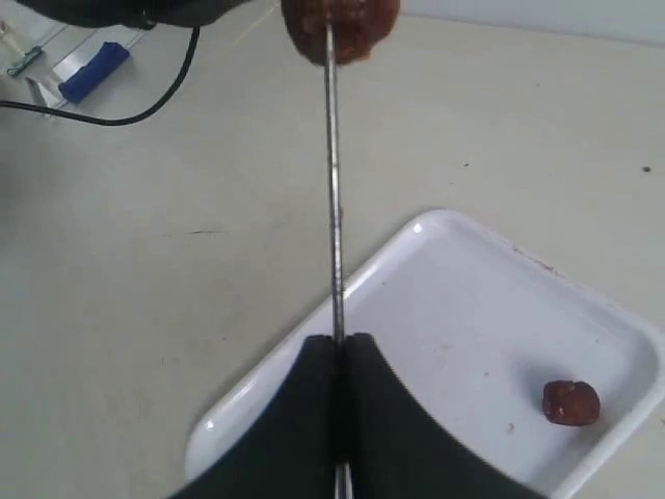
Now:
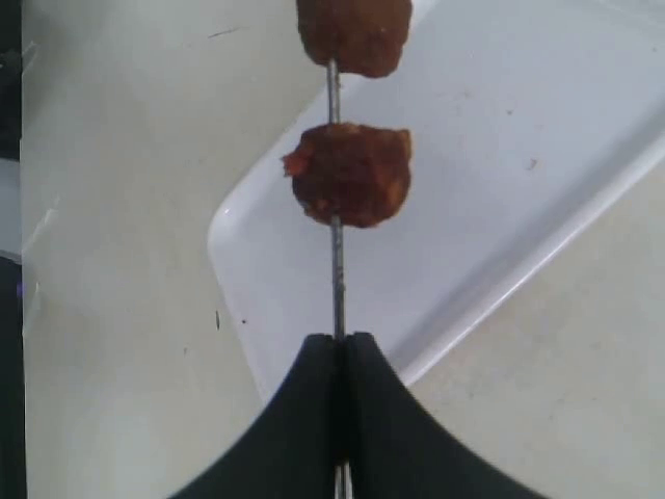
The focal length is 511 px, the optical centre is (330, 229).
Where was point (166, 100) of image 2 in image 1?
[140, 287]
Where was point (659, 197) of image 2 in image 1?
[616, 477]
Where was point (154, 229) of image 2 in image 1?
[119, 431]
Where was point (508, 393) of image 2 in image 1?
out of view
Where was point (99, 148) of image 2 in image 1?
[55, 324]
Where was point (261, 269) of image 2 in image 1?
hidden
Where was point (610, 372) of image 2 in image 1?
out of view
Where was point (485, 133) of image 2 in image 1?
[466, 389]
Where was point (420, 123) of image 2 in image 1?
[405, 366]
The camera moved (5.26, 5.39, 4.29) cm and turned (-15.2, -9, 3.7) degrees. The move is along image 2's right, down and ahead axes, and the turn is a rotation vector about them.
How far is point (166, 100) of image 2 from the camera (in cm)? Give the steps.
Same point in image 1: (140, 287)
Lens distortion: small
Without the rotation = (140, 287) rotated by (15.2, 9, -3.7) degrees = (227, 160)
Parallax in x = 227 - 166 = 61 px
Pixels from centre = 227 - 330 = -103 px
Depth = (focal length × move right - pixels from centre × move ahead) / parallax = (511 × 5.26 - (-103) × 4.29) / 61 = (2687.86 - (-441.87)) / 61 = 3129.73 / 61 = 51.3 cm
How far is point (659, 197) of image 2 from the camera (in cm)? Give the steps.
Same point in image 1: (616, 477)
Lens distortion: small
Without the rotation = (616, 477) rotated by (15.2, 9, -3.7) degrees = (713, 321)
Parallax in y = 321 - 197 = 124 px
Pixels from centre = 321 - 229 = 92 px
Depth = (focal length × move down - pixels from centre × move ahead) / parallax = (511 × 5.39 - 92 × 4.29) / 124 = (2754.29 - 394.68) / 124 = 2359.61 / 124 = 19.0 cm
